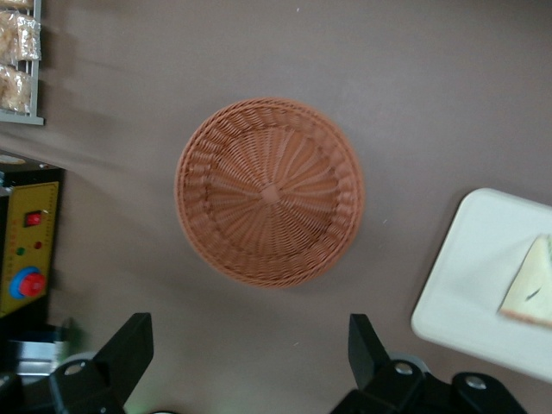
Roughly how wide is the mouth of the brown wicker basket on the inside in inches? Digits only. 11
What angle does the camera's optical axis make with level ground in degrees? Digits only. 77
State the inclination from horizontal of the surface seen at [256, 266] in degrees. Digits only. 55
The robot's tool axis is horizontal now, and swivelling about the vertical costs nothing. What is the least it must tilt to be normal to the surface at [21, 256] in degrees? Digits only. 0
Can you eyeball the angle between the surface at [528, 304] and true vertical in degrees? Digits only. 86
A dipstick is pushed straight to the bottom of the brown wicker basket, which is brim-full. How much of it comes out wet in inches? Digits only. 2
